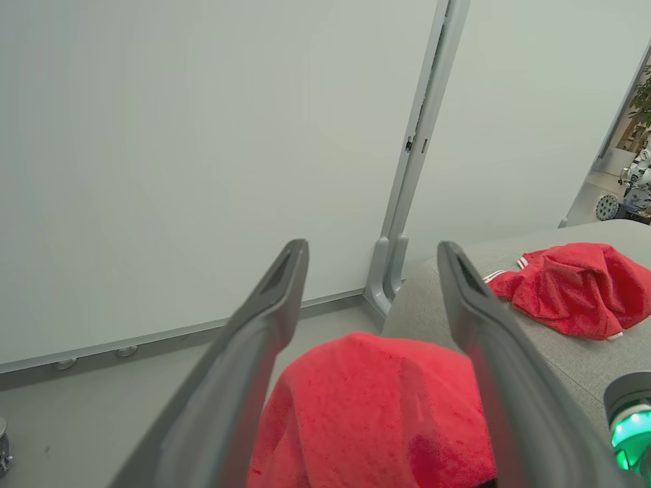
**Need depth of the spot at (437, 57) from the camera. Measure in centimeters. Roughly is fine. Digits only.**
67

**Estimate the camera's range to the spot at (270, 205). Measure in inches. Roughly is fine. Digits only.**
26

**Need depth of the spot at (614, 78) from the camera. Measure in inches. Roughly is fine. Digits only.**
39

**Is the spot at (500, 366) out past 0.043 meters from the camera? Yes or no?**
yes

